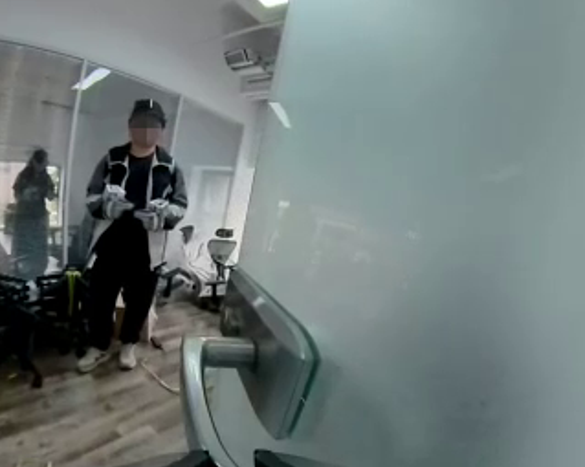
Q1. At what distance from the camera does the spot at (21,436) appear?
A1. 59.1 centimeters, roughly.

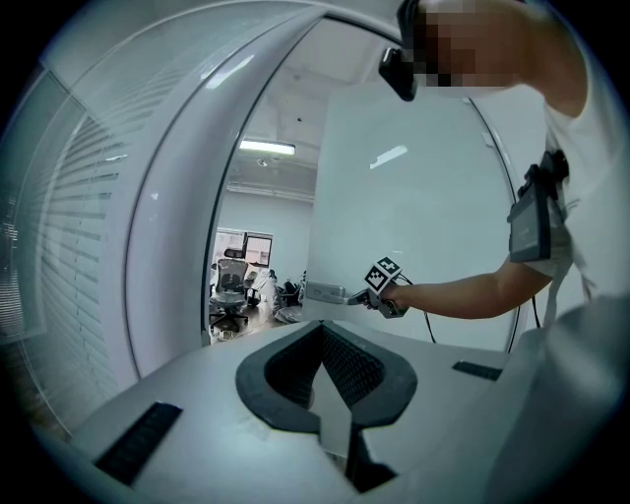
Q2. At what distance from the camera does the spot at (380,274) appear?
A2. 36.6 centimeters, roughly.

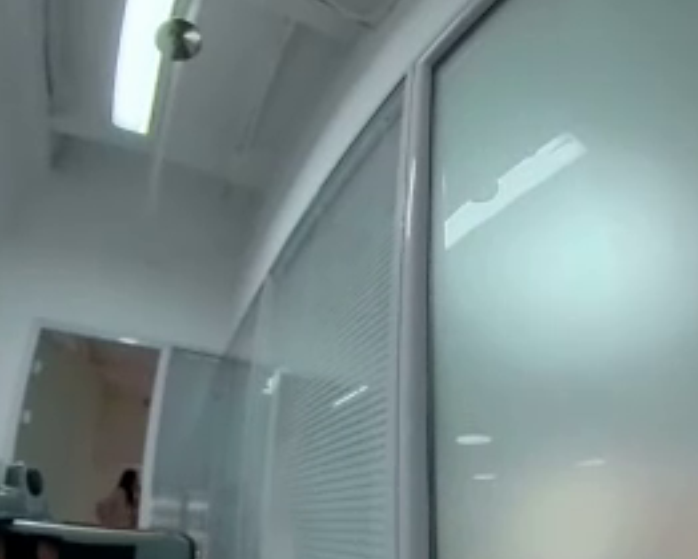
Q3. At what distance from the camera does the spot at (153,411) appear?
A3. 240.4 centimeters, roughly.

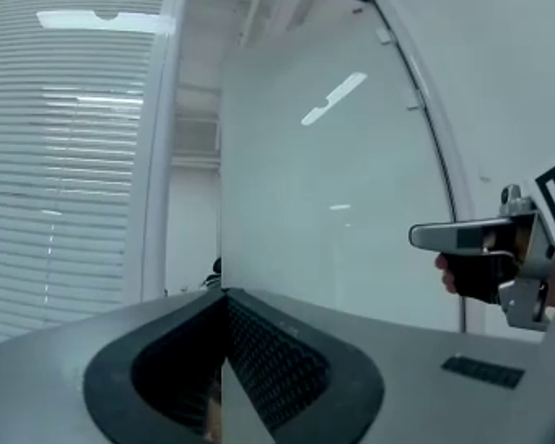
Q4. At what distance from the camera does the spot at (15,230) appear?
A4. 27.6 centimeters, roughly.

